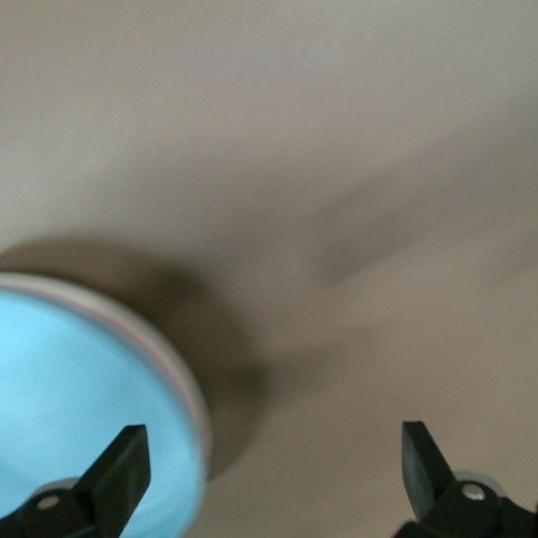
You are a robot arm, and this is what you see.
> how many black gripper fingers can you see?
two of them
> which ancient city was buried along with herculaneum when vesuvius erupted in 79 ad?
it was pompeii.
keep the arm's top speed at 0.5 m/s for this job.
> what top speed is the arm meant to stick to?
the arm's top speed is 0.5 m/s.
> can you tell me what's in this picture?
a round light blue thing with a pale rim sits on a plain beige-grey surface, with parts of a black gripper along the bottom edge.
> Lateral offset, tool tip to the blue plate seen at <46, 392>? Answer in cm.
Left: 13.7 cm
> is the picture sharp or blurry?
pretty blurry
